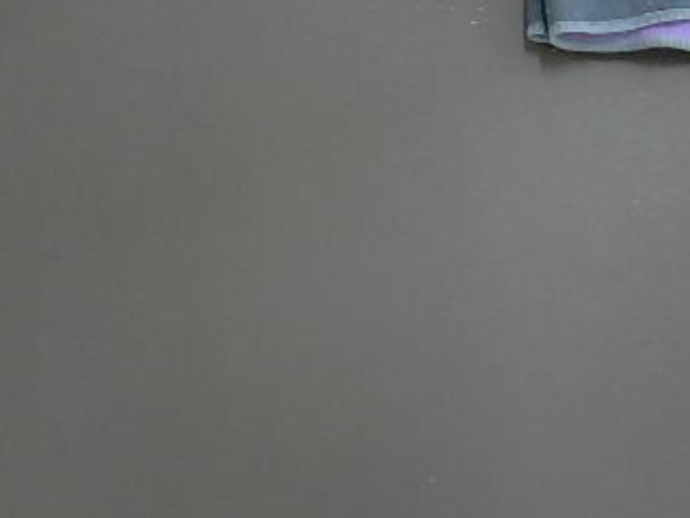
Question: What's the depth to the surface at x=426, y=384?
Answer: Close to 390 mm.

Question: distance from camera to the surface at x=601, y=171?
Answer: 419 mm or so.

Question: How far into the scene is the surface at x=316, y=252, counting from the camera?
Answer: Roughly 419 mm.

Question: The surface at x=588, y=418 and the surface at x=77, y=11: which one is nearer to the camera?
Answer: The surface at x=588, y=418, it seems.

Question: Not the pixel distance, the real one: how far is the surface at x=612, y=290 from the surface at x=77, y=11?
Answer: It comes to 283 mm.

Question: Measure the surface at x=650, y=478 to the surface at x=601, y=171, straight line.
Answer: Approximately 132 mm.

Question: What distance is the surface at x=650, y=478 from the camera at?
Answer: Around 366 mm.

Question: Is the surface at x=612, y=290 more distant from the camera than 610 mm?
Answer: no

